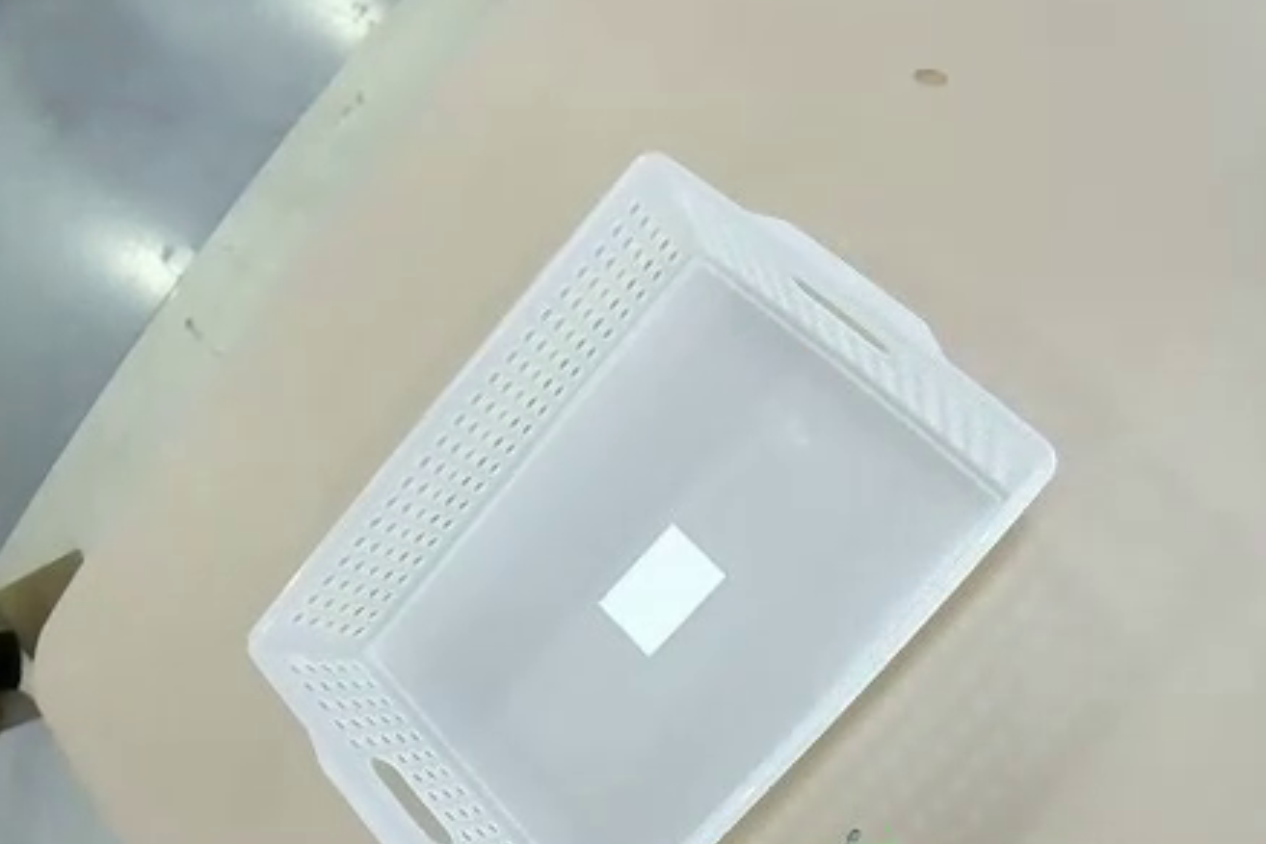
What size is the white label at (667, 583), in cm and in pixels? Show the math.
True size ≈ 5.0 cm
Opposite edges: (623, 628), (701, 550)
Apparent size = √((701 − 623)² + (628 − 550)²) = 110 px
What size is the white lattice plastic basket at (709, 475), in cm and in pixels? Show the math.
True size ≈ 29.6 cm
Opposite edges: (380, 835), (874, 288)
Apparent size = √((874 − 380)² + (835 − 288)²) = 737 px
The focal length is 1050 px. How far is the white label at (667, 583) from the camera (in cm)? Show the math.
Distance from the camera = focal length × true size ÷ apparent size = 1050 × 5.0 ÷ 110 = 47.7 cm
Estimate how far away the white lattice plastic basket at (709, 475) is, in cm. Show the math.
Distance from the camera = focal length × true size ÷ apparent size = 1050 × 29.6 ÷ 737 = 42.2 cm
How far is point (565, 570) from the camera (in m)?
0.49
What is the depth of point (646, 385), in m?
0.48
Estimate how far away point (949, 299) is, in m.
0.43
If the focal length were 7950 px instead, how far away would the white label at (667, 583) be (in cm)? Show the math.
Distance from the camera = focal length × true size ÷ apparent size = 7950 × 5.0 ÷ 110 = 361.4 cm
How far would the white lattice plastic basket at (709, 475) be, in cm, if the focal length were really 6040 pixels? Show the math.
Distance from the camera = focal length × true size ÷ apparent size = 6040 × 29.6 ÷ 737 = 242.6 cm
